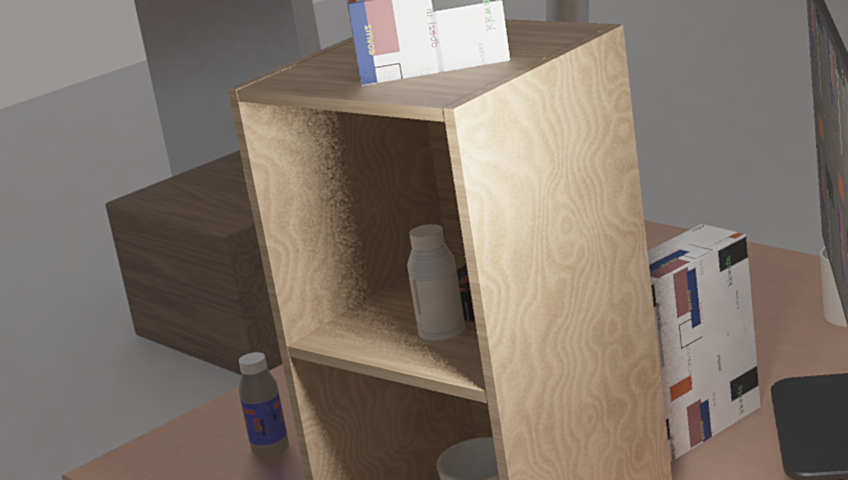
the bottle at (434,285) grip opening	0.04 m
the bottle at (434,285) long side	0.11 m
